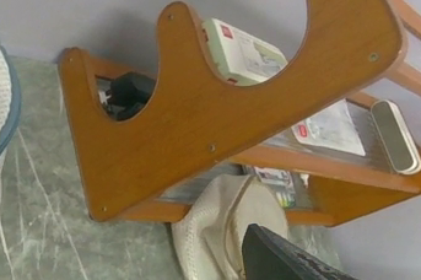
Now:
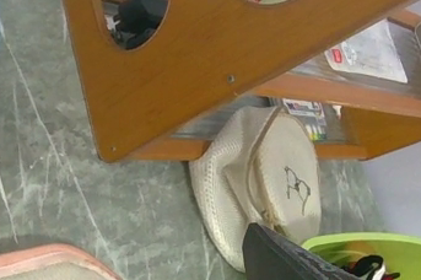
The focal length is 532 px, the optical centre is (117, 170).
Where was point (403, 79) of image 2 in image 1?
[361, 152]
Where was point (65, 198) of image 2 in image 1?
[60, 253]
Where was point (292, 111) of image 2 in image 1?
[264, 179]
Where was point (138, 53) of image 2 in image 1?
[128, 124]
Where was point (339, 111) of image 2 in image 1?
[306, 180]
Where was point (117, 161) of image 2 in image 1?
[107, 221]
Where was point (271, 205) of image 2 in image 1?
hidden
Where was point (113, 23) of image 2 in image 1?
[105, 97]
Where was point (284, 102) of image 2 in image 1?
[256, 171]
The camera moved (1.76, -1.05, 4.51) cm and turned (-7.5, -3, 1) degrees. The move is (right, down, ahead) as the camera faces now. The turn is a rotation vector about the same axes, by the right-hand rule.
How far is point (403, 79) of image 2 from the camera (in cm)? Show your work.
In image 1: (361, 152)
Lens distortion: small
With the camera's turn undone = (361, 152) rotated by (7.5, 3, -1) degrees = (398, 75)
Parallax in x = 398 − 403 = -5 px, too small to triangulate
Depth by eye ≈ 56.6 cm
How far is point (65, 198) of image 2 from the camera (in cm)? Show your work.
In image 1: (60, 253)
Lens distortion: small
With the camera's turn undone = (60, 253) rotated by (7.5, 3, -1) degrees = (89, 183)
Parallax in x = 89 − 65 = 24 px
Pixels from centre = 89 − 117 = -28 px
Depth = (focal length × move right − pixels from centre × move ahead) ÷ parallax = (532 × 1.76 − (-28) × 4.51) ÷ 24 = (936.32 − (-126.28)) ÷ 24 = 1062.6 ÷ 24 = 44.3 cm
